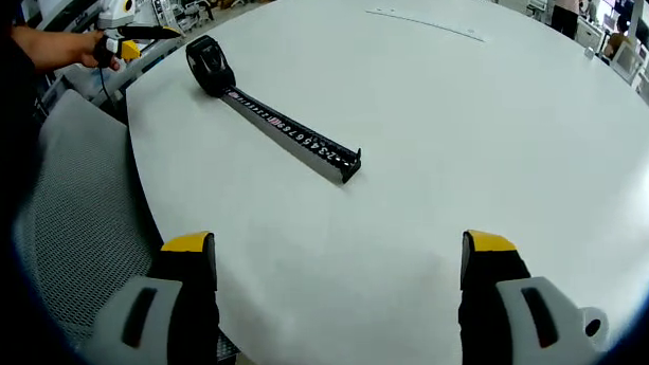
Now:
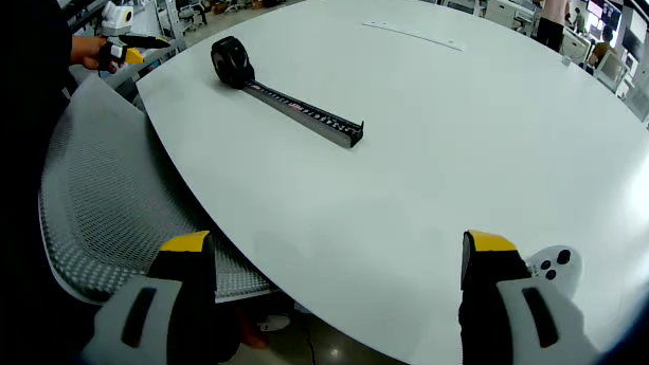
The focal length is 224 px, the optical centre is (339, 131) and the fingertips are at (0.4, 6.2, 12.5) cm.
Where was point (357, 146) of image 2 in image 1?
[351, 181]
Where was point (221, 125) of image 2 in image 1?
[193, 145]
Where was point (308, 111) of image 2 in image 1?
[290, 129]
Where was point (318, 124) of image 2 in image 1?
[302, 149]
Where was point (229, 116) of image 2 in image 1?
[202, 134]
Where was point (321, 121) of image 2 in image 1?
[304, 144]
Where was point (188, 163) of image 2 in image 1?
[161, 196]
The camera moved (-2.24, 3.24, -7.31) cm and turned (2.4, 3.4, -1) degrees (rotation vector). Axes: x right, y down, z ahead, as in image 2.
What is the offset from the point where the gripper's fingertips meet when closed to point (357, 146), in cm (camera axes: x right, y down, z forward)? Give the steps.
Match in image 1: (351, 181)
Lens distortion: small
Corrected for the turn = (351, 181) rotated by (-2.4, -3.4, 1) degrees = (337, 191)
Parallax in y = 191 - 146 = 45 px
Pixels from centre = 191 - 131 = 60 px
Depth = (focal length * move down - pixels from centre * move ahead) / parallax = (224 * 3.24 - 60 * (-7.31)) / 45 = (725.76 - (-438.6)) / 45 = 1164.36 / 45 = 25.9 cm
Right of the camera = (x - centre x) * depth / focal length = (357 - 339) * 25.9 / 224 = 2.1 cm
Down from the camera = (y - centre y) * depth / focal length = (146 - 131) * 25.9 / 224 = 1.7 cm
From the fingertips = (right, down, depth) - fingertips = (2.1, 1.7, 25.9) - (0.4, 6.2, 12.5) = (1.7, -4.5, 13.4) cm
Is that point where the fingertips would close? no
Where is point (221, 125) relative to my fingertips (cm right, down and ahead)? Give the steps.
Match in image 1: (193, 145)
Lens distortion: too large to triangulate
Depth ~ 29.4 cm
Right of the camera ~ -17.1 cm
Down from the camera ~ -0.8 cm
From the fingertips = (right, down, depth) - fingertips = (-17.1, -0.8, 29.4) - (0.4, 6.2, 12.5) = (-17.5, -7.0, 16.9) cm
Is that point where the fingertips would close? no
